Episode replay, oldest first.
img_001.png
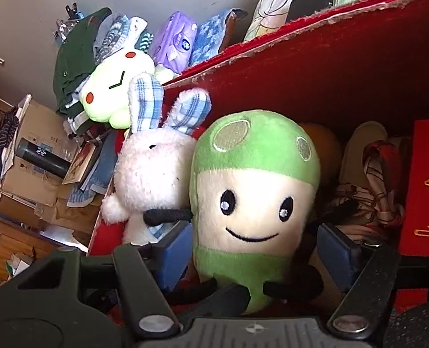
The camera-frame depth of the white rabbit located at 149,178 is 22cm.
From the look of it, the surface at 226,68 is 21cm from the camera.
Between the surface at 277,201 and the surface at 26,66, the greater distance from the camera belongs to the surface at 26,66.
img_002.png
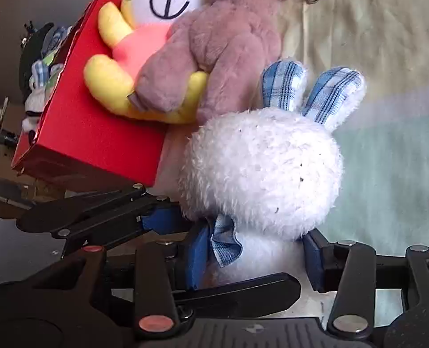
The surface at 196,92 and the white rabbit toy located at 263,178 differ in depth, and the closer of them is the white rabbit toy located at 263,178.
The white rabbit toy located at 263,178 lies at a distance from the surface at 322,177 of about 2cm.
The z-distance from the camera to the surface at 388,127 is 16cm.
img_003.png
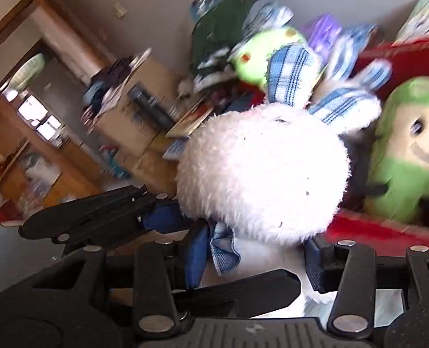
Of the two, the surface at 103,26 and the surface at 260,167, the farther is the surface at 103,26.
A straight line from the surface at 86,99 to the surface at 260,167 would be 138cm long.
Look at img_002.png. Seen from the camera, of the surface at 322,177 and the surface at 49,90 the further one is the surface at 49,90.
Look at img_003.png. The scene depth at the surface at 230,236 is 13cm.
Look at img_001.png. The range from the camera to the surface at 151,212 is 23cm.
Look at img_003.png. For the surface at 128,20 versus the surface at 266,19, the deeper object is the surface at 128,20.
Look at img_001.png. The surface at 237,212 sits 17cm from the camera.
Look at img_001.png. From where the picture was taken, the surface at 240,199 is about 17cm away.
